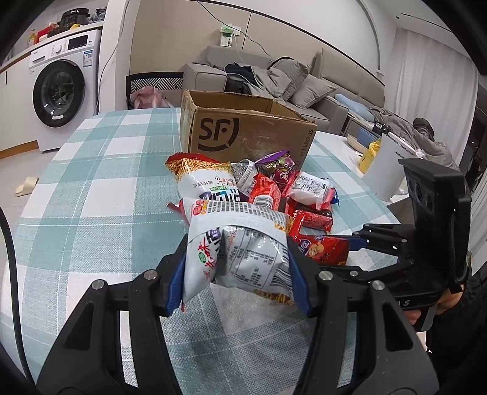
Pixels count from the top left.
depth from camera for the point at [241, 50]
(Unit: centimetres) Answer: 144.3
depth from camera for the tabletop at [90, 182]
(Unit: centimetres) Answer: 22.6
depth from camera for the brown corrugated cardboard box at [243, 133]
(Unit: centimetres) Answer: 25.7
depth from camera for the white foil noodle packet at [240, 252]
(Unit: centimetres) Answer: 9.7
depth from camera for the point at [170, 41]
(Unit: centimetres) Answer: 123.5
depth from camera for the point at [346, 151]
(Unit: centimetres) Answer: 87.3
